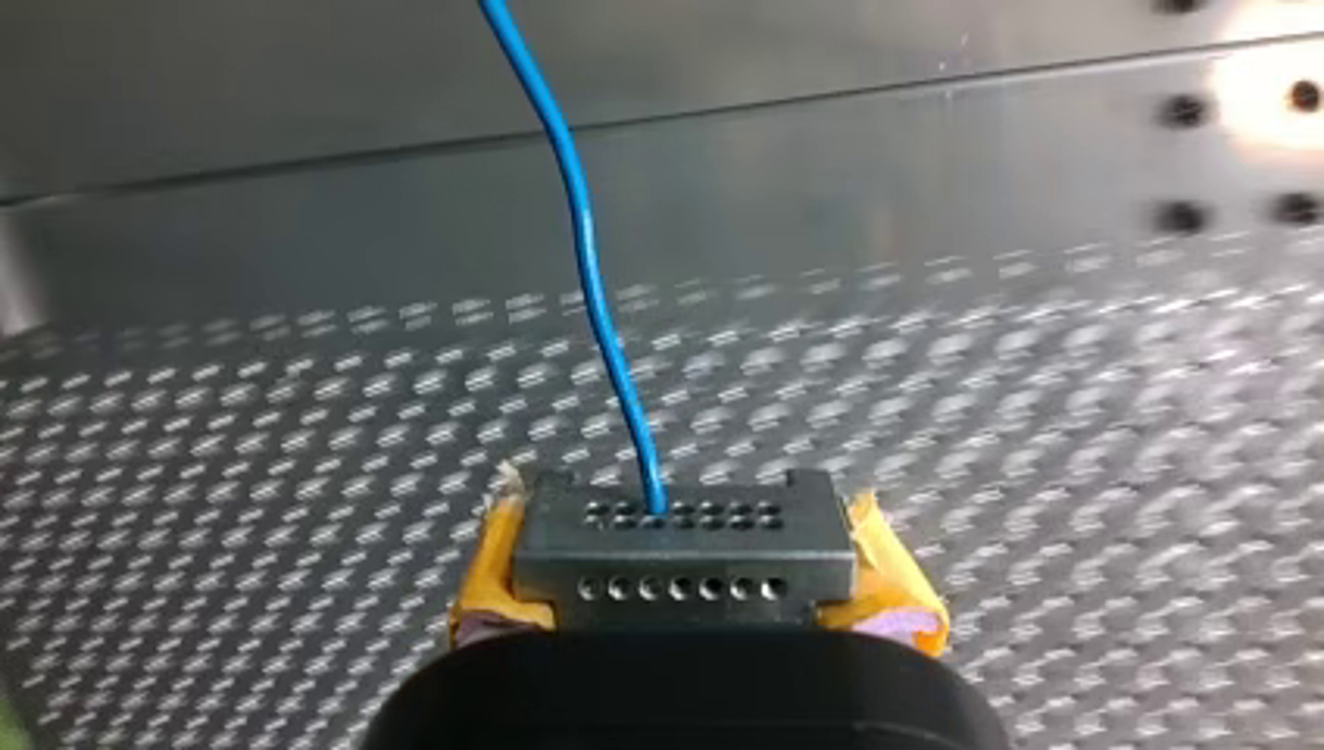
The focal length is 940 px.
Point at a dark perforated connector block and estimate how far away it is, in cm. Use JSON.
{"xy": [741, 557], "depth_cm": 11.1}
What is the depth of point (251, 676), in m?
0.404
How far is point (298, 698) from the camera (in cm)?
40.2
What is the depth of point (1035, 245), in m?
0.282
